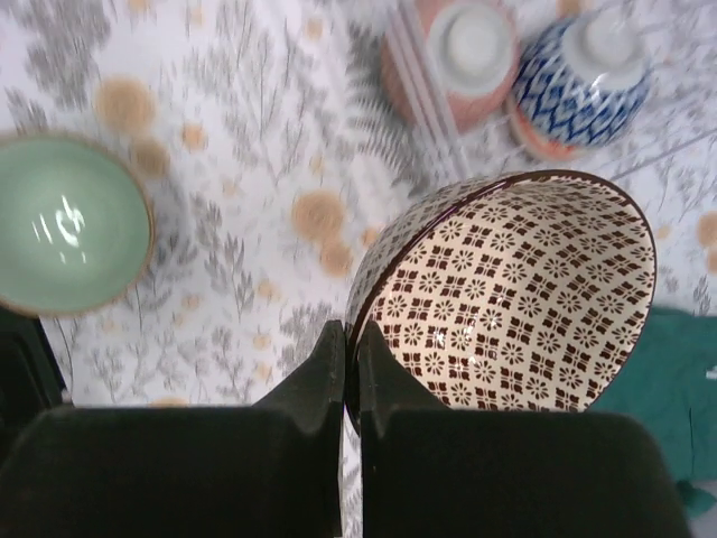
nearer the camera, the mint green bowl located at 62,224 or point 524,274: point 524,274
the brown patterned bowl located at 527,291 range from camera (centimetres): 18.7
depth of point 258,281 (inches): 15.0
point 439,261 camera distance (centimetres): 17.6
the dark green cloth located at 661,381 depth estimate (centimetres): 46.7
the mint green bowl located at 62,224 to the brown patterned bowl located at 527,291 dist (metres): 0.338
